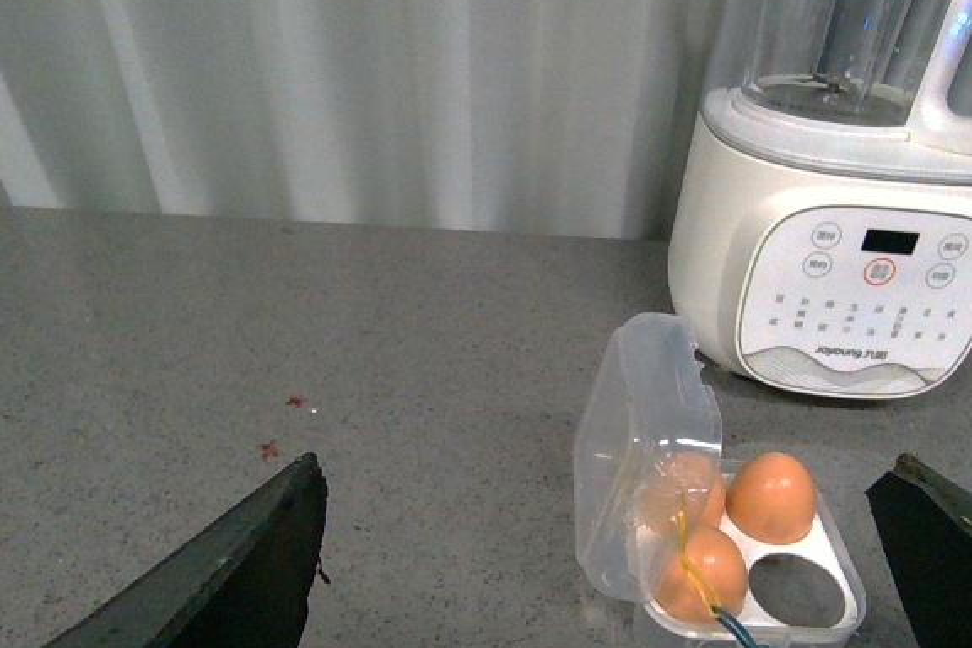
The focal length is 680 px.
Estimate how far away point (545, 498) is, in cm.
38.3
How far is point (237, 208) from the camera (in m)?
0.700
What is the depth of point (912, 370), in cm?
43.0
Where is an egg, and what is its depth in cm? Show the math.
Location: (770, 495)
Opposite edges: (771, 453), (771, 542)
Span in the image = 542 − 453 = 89 px
Actual span ≈ 4.3 cm
Depth = focal length × actual span ÷ span in the image = 680 × 4.3 ÷ 89 = 32.9 cm
